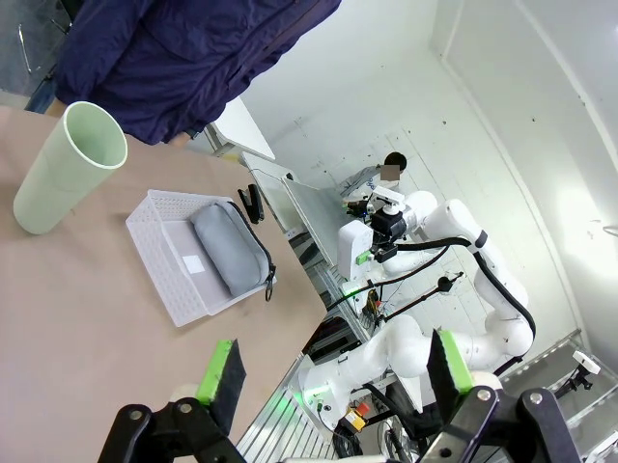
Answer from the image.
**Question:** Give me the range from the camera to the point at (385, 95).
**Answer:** 291.5cm

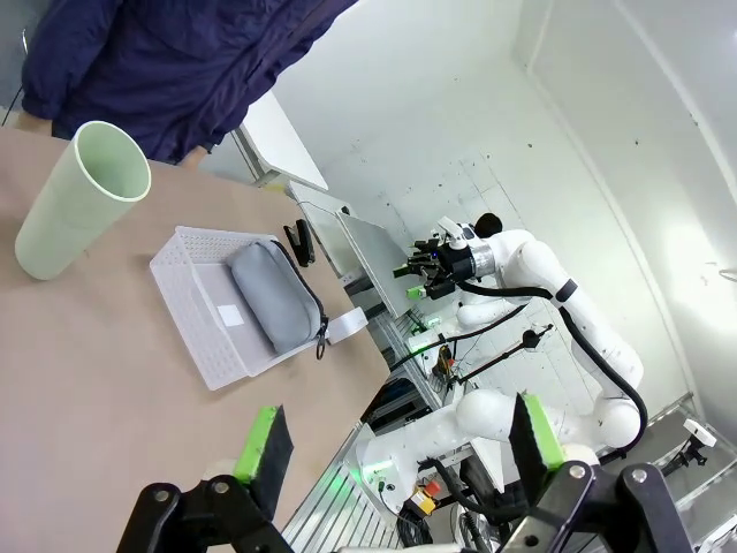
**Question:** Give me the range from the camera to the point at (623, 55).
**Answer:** 166.9cm

